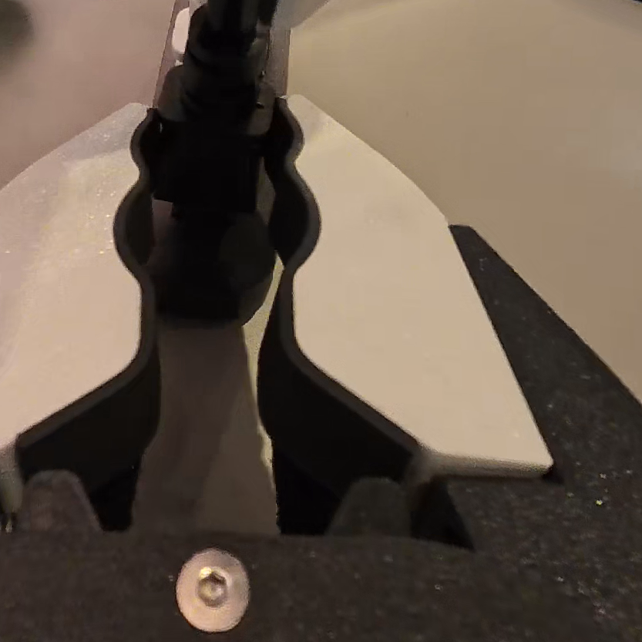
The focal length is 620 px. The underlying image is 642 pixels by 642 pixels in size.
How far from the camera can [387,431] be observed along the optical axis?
0.238ft

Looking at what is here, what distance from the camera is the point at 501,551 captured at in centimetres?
6.6

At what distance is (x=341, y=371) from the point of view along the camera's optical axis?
7.7 cm

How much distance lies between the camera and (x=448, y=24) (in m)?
0.242

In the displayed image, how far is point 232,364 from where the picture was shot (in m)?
0.172

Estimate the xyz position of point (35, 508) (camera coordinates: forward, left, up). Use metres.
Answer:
(0.060, 0.027, -0.016)

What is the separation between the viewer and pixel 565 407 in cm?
7.8

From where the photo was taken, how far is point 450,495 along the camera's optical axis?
7.0cm

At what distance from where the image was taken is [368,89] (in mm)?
218

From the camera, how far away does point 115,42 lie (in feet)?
0.626
